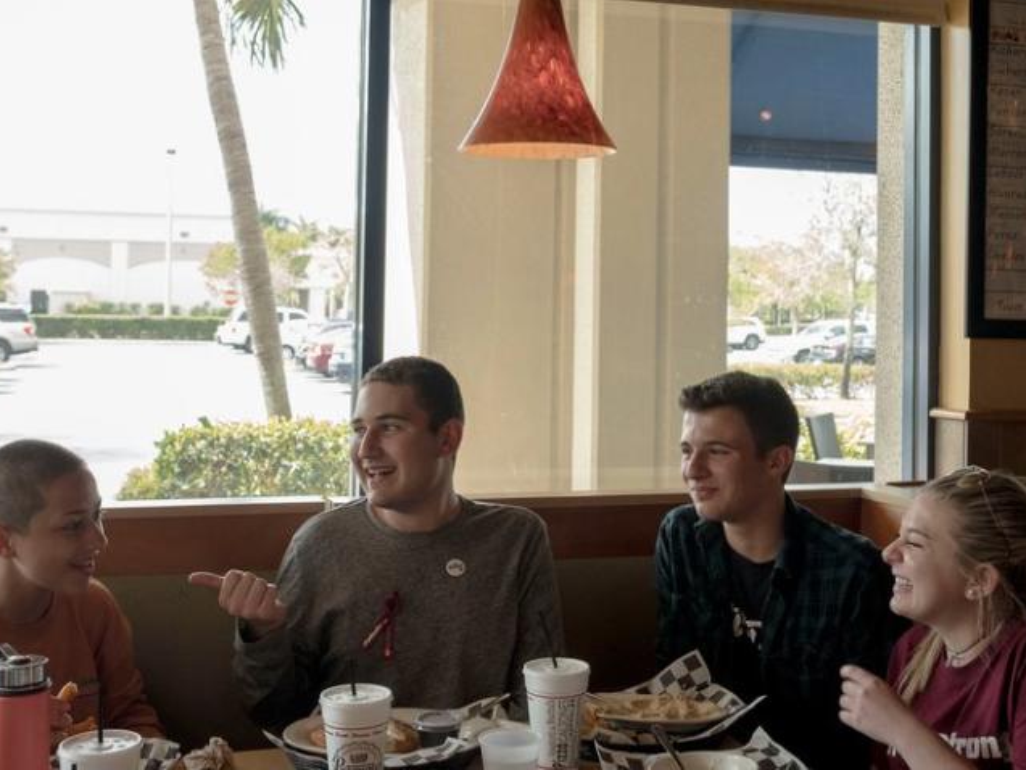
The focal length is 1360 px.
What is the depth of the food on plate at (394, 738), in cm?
193.2
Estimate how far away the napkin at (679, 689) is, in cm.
229.1
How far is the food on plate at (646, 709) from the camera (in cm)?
215.0
